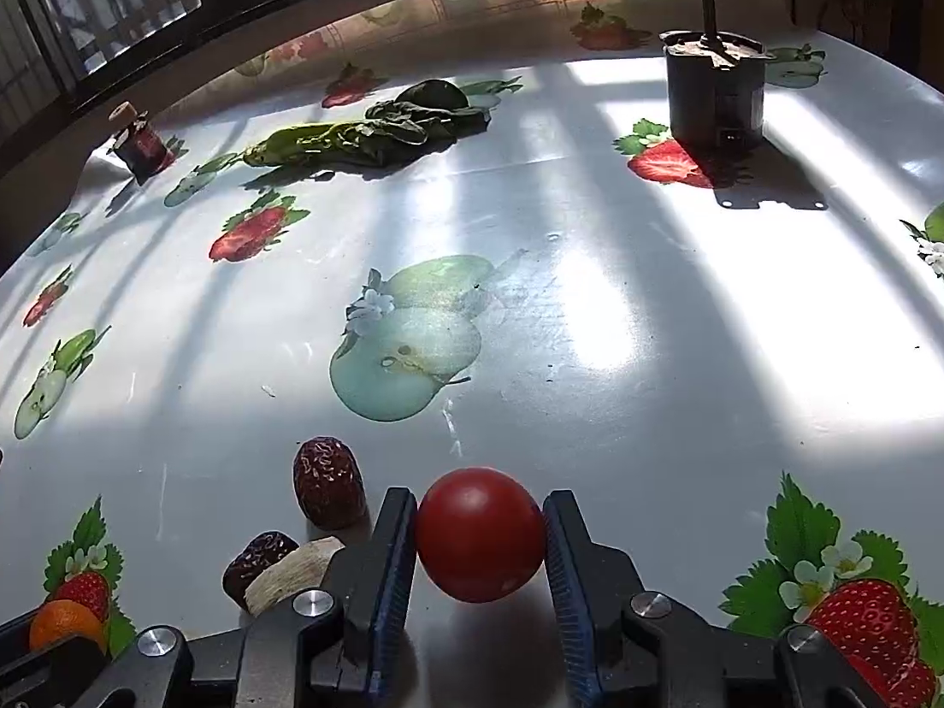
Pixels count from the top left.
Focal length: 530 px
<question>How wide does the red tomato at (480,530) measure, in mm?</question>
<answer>28</answer>
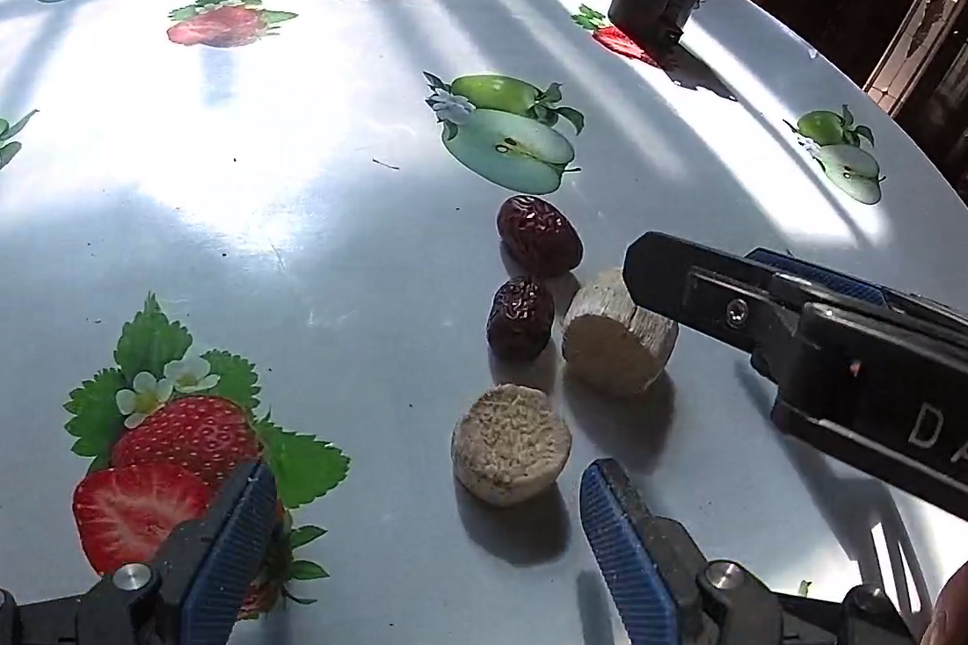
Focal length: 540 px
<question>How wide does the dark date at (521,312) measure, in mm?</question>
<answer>19</answer>
